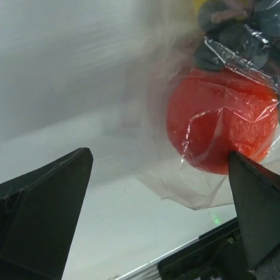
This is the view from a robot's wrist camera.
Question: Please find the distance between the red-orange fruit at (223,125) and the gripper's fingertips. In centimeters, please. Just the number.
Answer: 4.2

